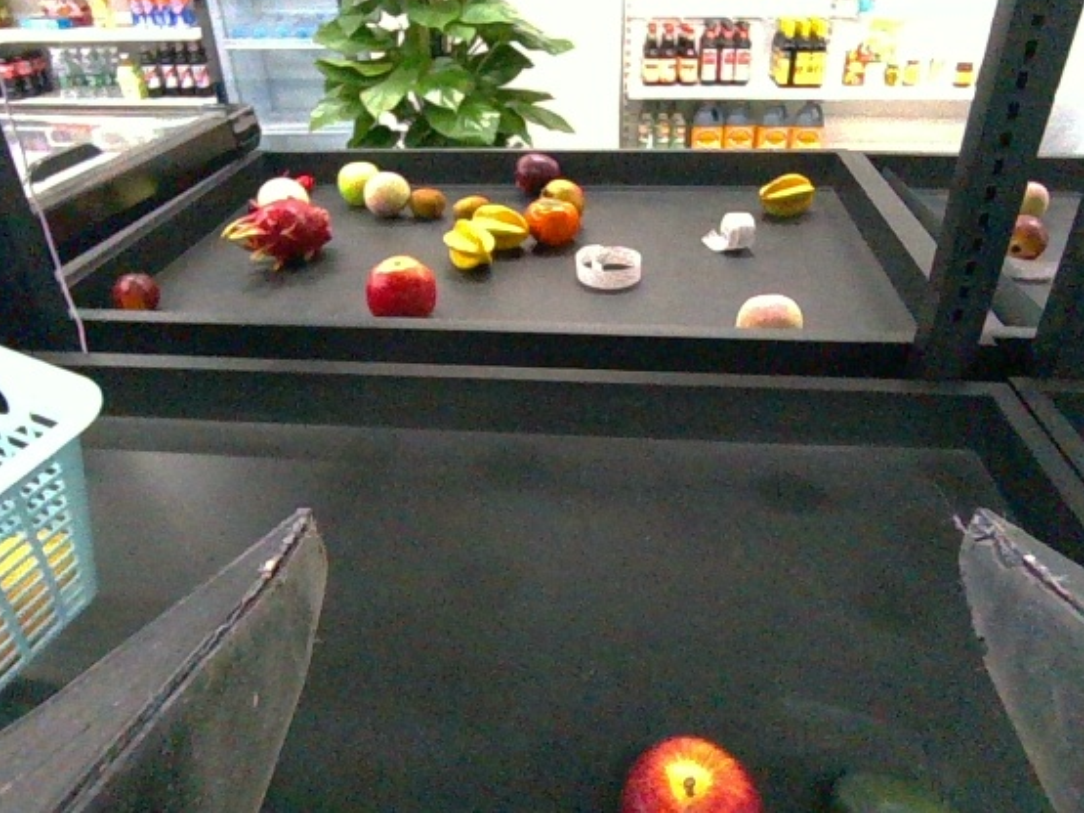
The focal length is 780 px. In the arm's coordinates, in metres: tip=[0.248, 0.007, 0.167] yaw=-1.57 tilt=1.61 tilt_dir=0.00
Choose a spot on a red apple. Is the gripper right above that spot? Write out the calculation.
Red apple: at (684, 774)
Where the gripper would land: below the image
Gap right in the image ≈ 0.053 m
Gap up in the image ≈ 0.204 m
Image right, in the arm's axes = (cos(yaw), sin(yaw)) = (cos(-1.57), sin(-1.57)) = (0.001, -1.000)
Image up, in the arm's axes = (-sin(yaw), cos(yaw)) = (1.000, 0.001)
Move = gap right · image right + gap up · image up = 0.053 · (0.001, -1.000) + 0.204 · (1.000, 0.001) = (0.204, -0.053) m
Goal = tip + move = (0.248, 0.007) + (0.204, -0.053) = (0.452, -0.046) m
Length of the move = √(0.204² + (-0.053)²) = 0.211 m
Lined up (within 0.02 m)? 0.211 ≥ 0.02, so no
